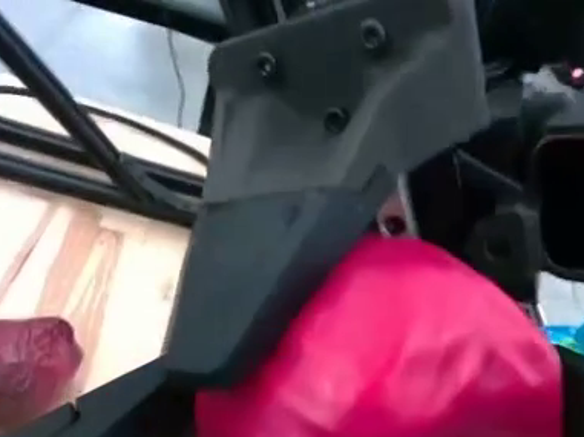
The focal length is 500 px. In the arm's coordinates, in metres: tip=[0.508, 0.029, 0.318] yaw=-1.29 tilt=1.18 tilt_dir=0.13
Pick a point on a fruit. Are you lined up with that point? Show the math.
Fruit: at (388, 400)
Going straight down, the gripper lands at: (376, 363)
Error right in the image ~ -0.011 m (as if seen from straight overhead; perspective puts the point's pixel right of the landing spot)
Error up in the image ~ -0.026 m
Image right, in the arm's axes = (cos(yaw), sin(yaw)) = (cos(-1.29), sin(-1.29)) = (0.277, -0.961)
Image up, in the arm's axes = (-sin(yaw), cos(yaw)) = (0.961, 0.277)
Move = error right * image right + error up * image up = -0.011 * (0.277, -0.961) + (-0.026) * (0.961, 0.277) = (-0.028, 0.003) m
Goal = tip + move = (0.508, 0.029) + (-0.028, 0.003) = (0.480, 0.032) m
Length of the move = sqrt((-0.028)**2 + 0.003**2) = 0.028 m
Lined up (within 0.02 m)? 0.028 >= 0.02, so no
